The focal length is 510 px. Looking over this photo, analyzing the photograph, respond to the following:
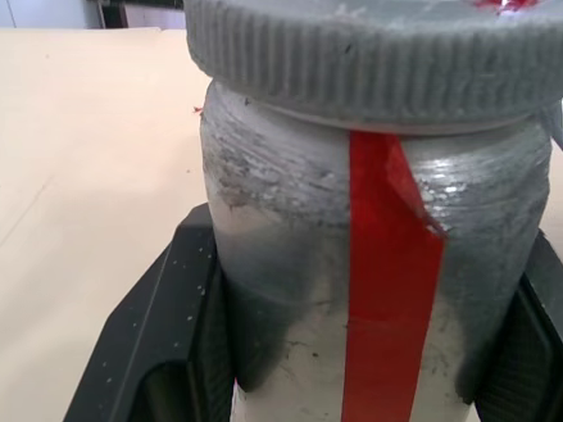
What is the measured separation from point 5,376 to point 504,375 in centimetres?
23.5

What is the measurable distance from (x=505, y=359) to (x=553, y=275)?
0.013 metres

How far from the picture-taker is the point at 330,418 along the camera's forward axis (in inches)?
2.82

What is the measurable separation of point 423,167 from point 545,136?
0.059 feet

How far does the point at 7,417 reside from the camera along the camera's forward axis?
22.2 centimetres

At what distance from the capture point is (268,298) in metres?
0.064

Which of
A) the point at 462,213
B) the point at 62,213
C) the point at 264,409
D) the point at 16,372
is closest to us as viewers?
the point at 462,213

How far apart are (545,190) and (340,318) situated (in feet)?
0.097

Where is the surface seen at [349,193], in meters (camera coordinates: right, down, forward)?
(0.007, -0.002, 0.054)

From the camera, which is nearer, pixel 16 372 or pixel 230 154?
pixel 230 154

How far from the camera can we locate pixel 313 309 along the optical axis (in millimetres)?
61

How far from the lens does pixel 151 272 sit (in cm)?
7.0

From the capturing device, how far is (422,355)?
0.064m

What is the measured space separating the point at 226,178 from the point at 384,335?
0.027m

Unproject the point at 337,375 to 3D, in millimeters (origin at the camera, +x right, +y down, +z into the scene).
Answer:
(7, 21, 66)

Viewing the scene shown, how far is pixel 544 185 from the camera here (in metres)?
0.060

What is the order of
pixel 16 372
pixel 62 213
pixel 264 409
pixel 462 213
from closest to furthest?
pixel 462 213
pixel 264 409
pixel 16 372
pixel 62 213

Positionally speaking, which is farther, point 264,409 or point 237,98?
point 264,409

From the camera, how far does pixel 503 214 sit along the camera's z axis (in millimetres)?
56

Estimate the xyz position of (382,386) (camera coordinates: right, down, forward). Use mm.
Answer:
(13, 23, 67)

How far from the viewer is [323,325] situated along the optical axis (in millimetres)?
62

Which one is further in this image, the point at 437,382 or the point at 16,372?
the point at 16,372
